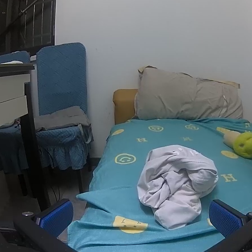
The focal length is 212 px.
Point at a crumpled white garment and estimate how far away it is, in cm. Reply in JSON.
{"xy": [175, 183], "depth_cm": 44.0}
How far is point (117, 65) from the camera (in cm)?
134.0
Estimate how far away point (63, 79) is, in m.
1.305
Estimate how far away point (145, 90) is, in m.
1.249
